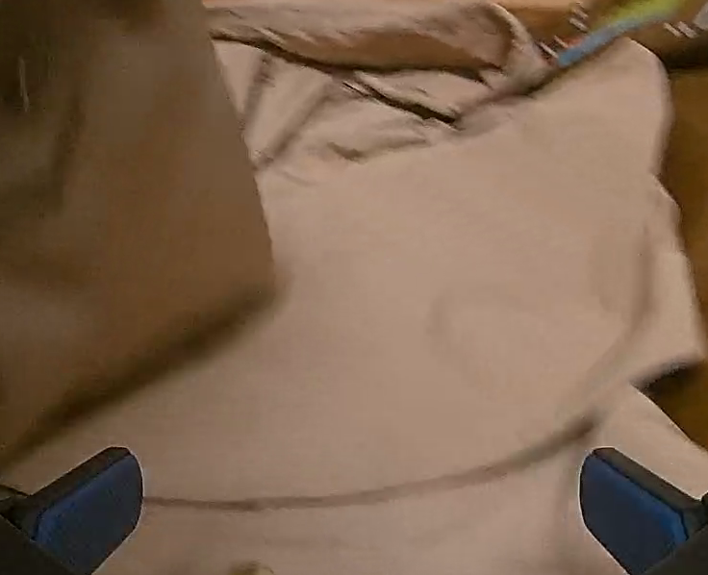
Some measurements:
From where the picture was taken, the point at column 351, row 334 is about 33.5 centimeters away.
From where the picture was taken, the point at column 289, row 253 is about 38.6 centimeters away.
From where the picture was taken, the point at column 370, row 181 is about 41.1 centimeters away.
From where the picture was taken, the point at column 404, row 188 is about 39.6 centimeters away.
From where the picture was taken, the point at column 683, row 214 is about 31.4 centimeters away.
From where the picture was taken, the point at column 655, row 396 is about 25.1 centimeters away.
